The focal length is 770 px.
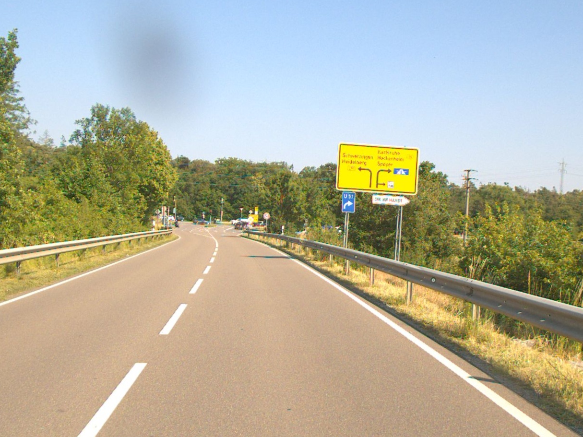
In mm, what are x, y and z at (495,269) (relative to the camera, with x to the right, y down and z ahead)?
(6005, 1429, 22719)

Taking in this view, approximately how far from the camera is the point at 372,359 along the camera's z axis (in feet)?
28.1

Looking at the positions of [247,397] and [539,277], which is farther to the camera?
[539,277]

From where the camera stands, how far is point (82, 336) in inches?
401

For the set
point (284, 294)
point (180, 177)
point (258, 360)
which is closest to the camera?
point (258, 360)

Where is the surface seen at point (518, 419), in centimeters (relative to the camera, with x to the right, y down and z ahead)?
(178, 150, 607)

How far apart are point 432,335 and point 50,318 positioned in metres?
5.83

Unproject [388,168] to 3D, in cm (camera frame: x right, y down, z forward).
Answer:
(380, -188, 3027)

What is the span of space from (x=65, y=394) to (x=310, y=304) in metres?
7.66

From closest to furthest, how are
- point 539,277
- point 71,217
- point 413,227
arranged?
point 539,277 < point 71,217 < point 413,227

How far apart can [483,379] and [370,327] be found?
12.2ft

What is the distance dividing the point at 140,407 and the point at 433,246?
1294 inches

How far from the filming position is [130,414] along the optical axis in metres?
6.14

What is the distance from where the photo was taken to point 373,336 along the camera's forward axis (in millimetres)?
10228

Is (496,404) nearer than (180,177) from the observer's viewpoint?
Yes

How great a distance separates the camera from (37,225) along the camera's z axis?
105 ft

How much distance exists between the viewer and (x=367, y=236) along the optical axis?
4345cm

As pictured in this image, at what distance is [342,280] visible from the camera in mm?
19969

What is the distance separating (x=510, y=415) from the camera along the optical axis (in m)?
6.23

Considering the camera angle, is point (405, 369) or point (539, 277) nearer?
point (405, 369)

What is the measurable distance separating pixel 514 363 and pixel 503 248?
10807mm

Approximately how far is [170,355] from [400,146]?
22.7 metres

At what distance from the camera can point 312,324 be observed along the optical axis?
11352mm
